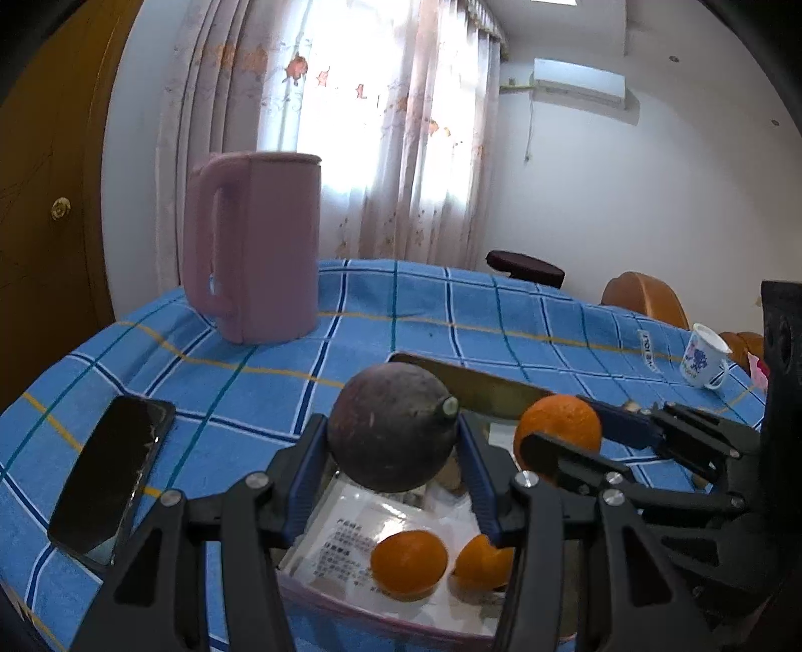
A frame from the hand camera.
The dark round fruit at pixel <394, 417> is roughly 44 mm across.
